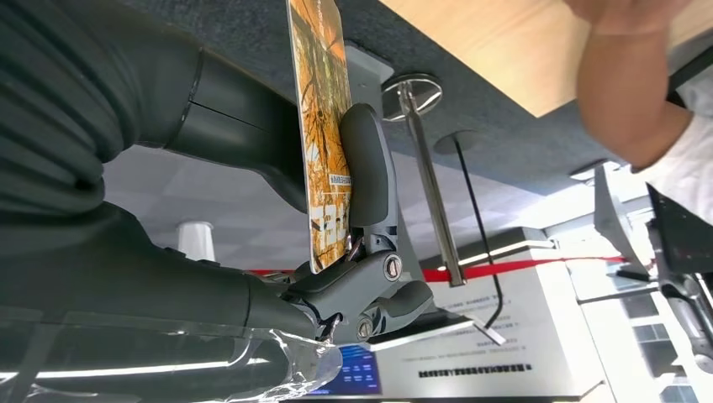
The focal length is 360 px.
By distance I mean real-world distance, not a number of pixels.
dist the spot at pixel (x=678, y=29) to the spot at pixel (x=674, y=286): 1.532 m
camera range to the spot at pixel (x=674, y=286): 1.467 m
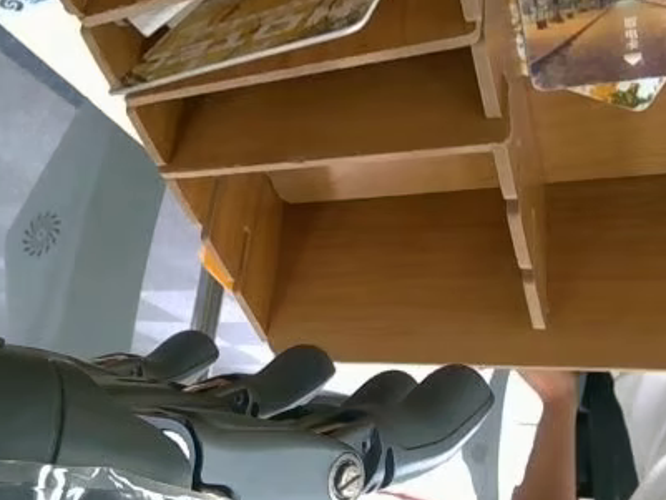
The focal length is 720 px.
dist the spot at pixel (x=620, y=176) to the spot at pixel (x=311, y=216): 0.100 m
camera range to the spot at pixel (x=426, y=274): 0.229 m
